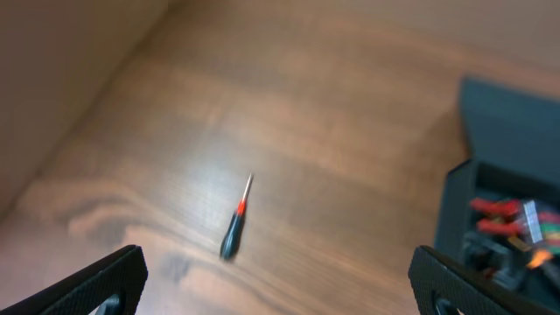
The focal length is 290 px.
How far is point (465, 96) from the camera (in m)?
0.543
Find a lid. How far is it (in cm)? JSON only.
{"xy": [510, 116], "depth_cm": 50.7}
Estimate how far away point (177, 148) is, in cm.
51.7
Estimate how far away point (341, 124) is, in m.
0.529
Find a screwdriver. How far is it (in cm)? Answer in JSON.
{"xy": [232, 239], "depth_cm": 44.5}
